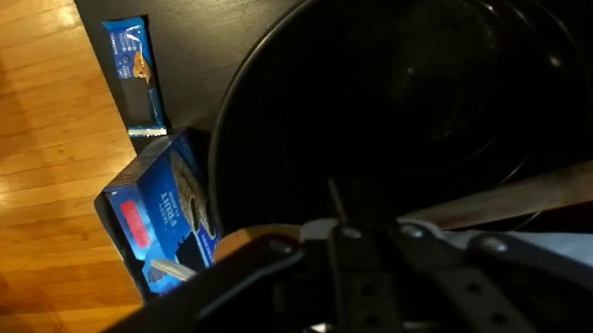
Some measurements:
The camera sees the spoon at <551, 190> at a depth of 0.9 feet.
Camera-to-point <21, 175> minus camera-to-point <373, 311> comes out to 5.1 feet.
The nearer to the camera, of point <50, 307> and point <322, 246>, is point <322, 246>.
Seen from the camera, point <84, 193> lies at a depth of 5.4 feet.
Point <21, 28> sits 4.6 feet from the camera.
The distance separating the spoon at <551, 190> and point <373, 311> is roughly 0.7 feet.
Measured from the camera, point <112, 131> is 5.0 feet away.
